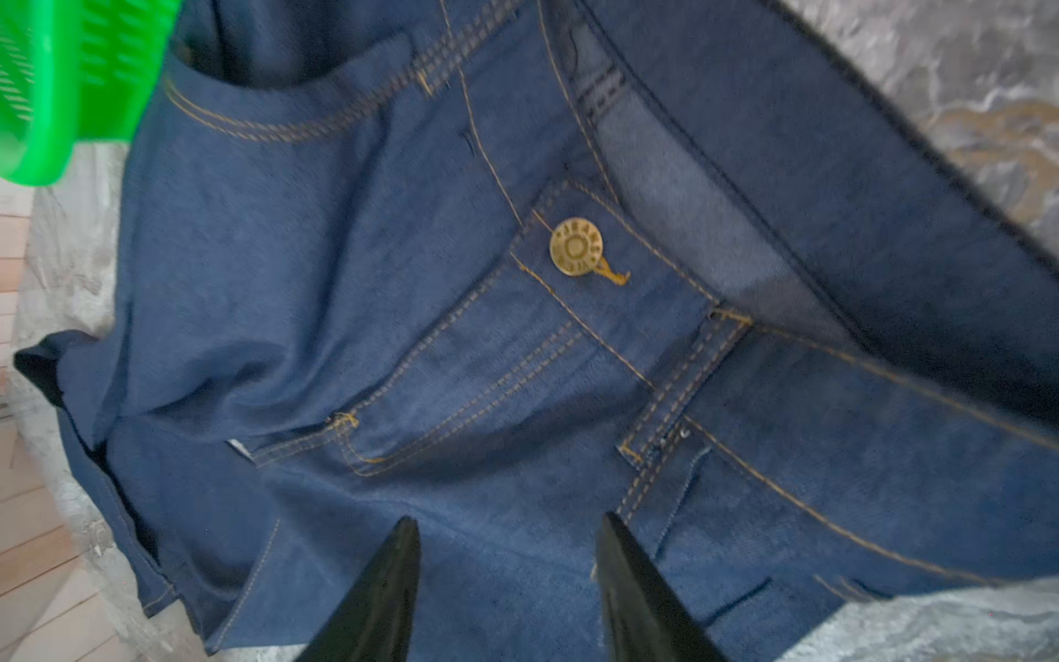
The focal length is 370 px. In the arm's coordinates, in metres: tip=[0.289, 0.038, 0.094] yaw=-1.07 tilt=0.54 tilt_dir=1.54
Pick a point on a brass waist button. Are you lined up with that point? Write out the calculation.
Brass waist button: at (575, 246)
Going straight down, the gripper lands at: (579, 416)
Error right in the picture ≈ -0.004 m
Error up in the picture ≈ 0.067 m
Picture right, in the arm's axes = (cos(yaw), sin(yaw)) = (cos(-1.07), sin(-1.07)) = (0.480, -0.877)
Picture up, in the arm's axes = (-sin(yaw), cos(yaw)) = (0.877, 0.480)
Move = error right × picture right + error up × picture up = -0.004 × (0.480, -0.877) + 0.067 × (0.877, 0.480) = (0.057, 0.036) m
New position = tip + move = (0.289, 0.038) + (0.057, 0.036) = (0.346, 0.074) m
Distance to move = √(0.057² + 0.036²) = 0.067 m
Lined up (within 0.02 m)? 0.067 ≥ 0.02, so no
